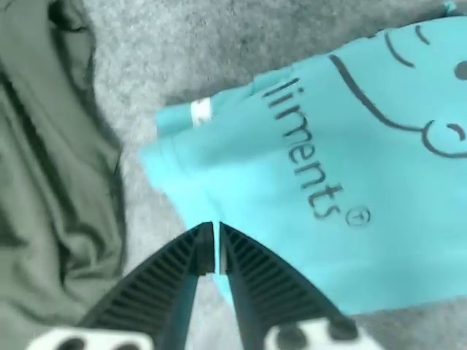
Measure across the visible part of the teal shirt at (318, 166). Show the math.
Actual size ≈ 13.6 cm
Edges: (298, 62), (348, 312)
Apparent size = √((348 - 298)² + (312 - 62)²) = 255 px
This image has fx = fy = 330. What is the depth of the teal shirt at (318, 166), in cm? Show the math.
Distance = focal length × actual size / apparent size = 330 × 13.6 / 255 = 17.6 cm
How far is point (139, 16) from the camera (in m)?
0.168
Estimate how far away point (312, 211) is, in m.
0.167
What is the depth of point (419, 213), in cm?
16.3
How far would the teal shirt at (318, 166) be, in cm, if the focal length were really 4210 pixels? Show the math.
Distance = focal length × actual size / apparent size = 4210 × 13.6 / 255 = 224.5 cm
